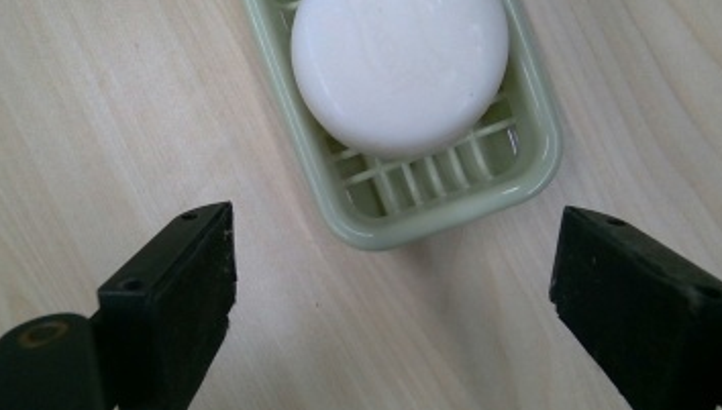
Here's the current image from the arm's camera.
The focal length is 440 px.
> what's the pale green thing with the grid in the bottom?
It's a soap dish.
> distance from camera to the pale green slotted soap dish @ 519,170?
15.1 cm
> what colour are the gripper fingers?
The gripper fingers are black.
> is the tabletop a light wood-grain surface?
Yes, the tabletop has a light wood-grain look.
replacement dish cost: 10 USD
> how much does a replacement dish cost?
A replacement dish costs 10 USD.
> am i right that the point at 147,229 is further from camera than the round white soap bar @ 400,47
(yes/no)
Yes
